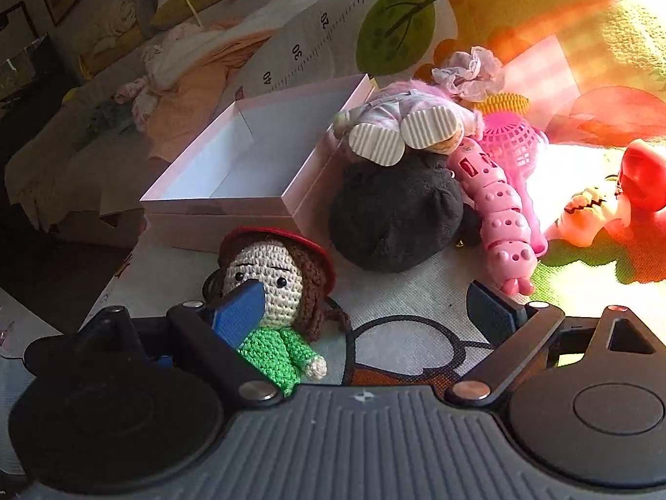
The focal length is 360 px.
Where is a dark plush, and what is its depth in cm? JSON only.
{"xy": [392, 217], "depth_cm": 21.2}
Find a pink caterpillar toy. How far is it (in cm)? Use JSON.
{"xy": [505, 233], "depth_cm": 21.2}
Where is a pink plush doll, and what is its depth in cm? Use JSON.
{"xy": [413, 114], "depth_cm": 20.3}
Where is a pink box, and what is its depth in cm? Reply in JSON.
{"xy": [265, 165], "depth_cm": 42.1}
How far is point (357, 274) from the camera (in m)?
0.259
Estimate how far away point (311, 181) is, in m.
0.263
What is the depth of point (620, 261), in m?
0.191
